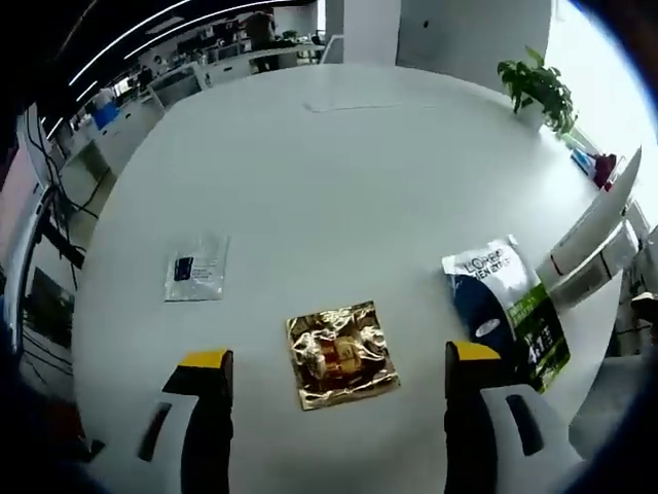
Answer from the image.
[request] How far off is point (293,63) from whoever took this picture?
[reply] 270.1 cm.
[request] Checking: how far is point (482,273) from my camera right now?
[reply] 15.2 cm.
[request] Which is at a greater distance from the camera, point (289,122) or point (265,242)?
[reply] Point (289,122).
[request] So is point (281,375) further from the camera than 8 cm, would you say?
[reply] Yes.
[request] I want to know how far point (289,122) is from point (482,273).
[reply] 34.1 cm.
